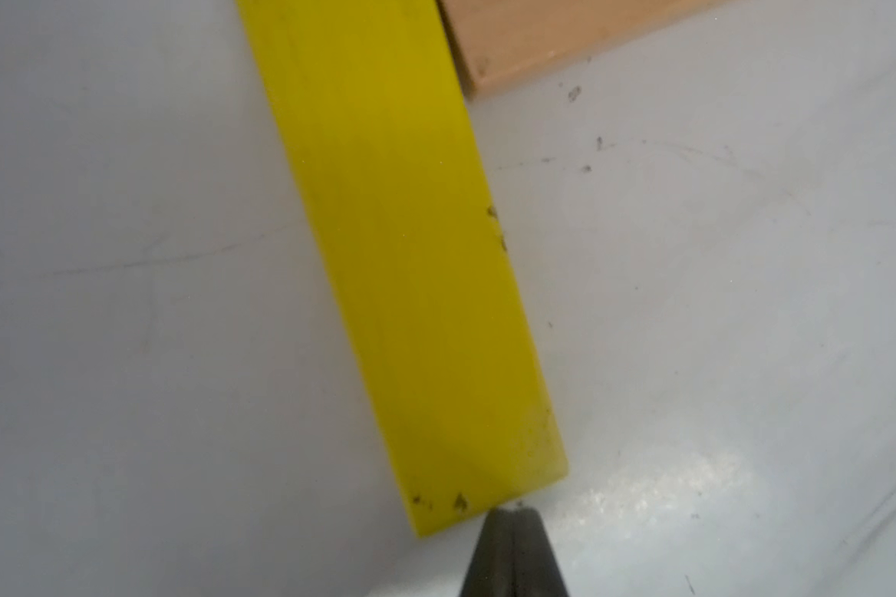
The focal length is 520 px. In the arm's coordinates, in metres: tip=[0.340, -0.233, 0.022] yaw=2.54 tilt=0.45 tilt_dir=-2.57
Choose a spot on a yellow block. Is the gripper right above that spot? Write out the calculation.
Yellow block: pixel (344, 26)
Going straight down, the gripper lands at: (504, 512)
Offset right in the picture ≈ -0.027 m
Offset up in the picture ≈ 0.083 m
Picture right, in the arm's axes = (cos(yaw), sin(yaw)) = (cos(2.54), sin(2.54)) = (-0.824, 0.566)
Picture up, in the arm's axes = (-sin(yaw), cos(yaw)) = (-0.566, -0.824)
Move = offset right × picture right + offset up × picture up = -0.027 × (-0.824, 0.566) + 0.083 × (-0.566, -0.824) = (-0.025, -0.084) m
Target = tip + move = (0.340, -0.233) + (-0.025, -0.084) = (0.315, -0.317) m
Length of the move = √((-0.025)² + (-0.084)²) = 0.088 m
Lined up (within 0.02 m)? 0.088 ≥ 0.02, so no
